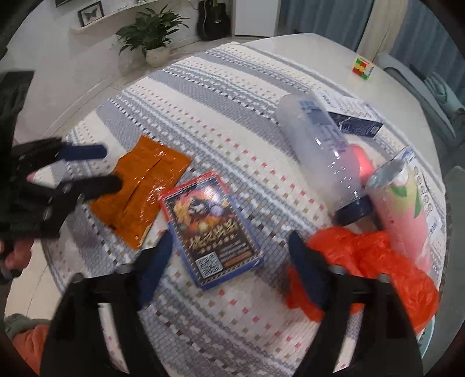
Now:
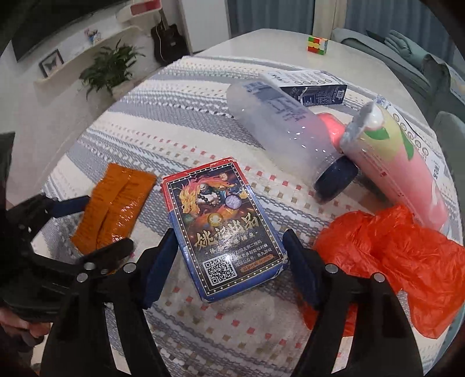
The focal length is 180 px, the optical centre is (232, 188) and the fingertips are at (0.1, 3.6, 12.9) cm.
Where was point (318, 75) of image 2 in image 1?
[361, 106]
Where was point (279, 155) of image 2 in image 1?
[311, 173]
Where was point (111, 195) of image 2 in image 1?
[142, 169]
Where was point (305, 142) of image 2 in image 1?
[338, 172]
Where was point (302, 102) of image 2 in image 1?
[340, 128]
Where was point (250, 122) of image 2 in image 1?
[293, 134]
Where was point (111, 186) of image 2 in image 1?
[143, 159]
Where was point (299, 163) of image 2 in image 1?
[327, 186]
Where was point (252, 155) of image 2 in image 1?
[289, 166]
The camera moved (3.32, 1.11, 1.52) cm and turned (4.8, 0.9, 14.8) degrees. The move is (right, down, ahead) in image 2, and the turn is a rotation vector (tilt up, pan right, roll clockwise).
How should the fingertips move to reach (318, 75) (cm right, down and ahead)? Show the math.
In image 1: (361, 106)
Lens distortion: too large to triangulate
Estimated depth ≈ 20.8 cm
Right of the camera ≈ 13.0 cm
Down from the camera ≈ -17.1 cm
Offset = (right, down, depth) - fingertips = (13.0, -17.1, 20.8) - (0.1, 3.6, 12.9) = (12.9, -20.7, 7.9) cm
Is that point where the fingertips would close? no
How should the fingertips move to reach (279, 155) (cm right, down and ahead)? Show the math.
In image 1: (311, 173)
Lens distortion: too large to triangulate
Estimated depth ≈ 16.0 cm
Right of the camera ≈ 4.3 cm
Down from the camera ≈ -3.1 cm
Offset = (right, down, depth) - fingertips = (4.3, -3.1, 16.0) - (0.1, 3.6, 12.9) = (4.2, -6.7, 3.1) cm
Is that point where the fingertips would close? no
